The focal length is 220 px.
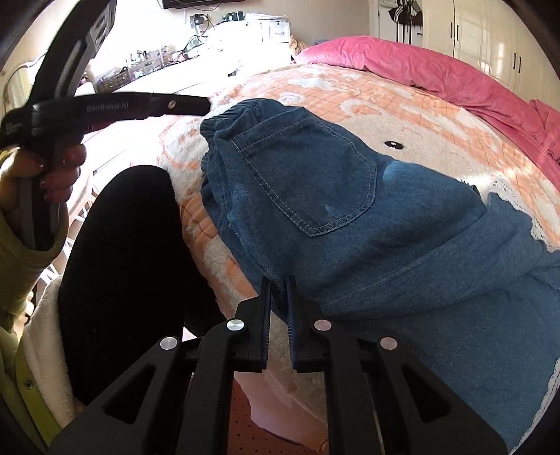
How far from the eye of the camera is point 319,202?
14.9 cm

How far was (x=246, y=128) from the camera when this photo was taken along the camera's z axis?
0.185 metres

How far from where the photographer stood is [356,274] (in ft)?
0.384

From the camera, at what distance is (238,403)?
0.251 meters

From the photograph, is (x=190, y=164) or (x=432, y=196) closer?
(x=432, y=196)

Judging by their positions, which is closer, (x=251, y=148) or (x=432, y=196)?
(x=432, y=196)

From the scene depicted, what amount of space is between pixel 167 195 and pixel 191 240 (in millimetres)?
76

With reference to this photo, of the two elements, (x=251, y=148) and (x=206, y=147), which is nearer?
(x=251, y=148)

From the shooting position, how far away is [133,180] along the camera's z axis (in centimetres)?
22.2

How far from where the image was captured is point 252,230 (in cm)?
13.4

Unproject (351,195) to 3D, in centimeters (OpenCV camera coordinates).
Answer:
(5.4, -2.6, 15.0)

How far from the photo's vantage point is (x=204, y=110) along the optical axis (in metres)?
0.150

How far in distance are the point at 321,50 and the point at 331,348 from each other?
114.8 centimetres

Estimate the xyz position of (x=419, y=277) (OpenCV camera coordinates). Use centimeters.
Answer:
(8.3, 2.8, 10.4)

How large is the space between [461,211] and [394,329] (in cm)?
9.5

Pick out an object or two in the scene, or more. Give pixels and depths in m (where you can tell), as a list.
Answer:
- green sleeve (21, 265)
- jeans (350, 209): 0.143 m

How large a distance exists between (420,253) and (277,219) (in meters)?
0.096

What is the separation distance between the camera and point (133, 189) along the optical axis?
211mm
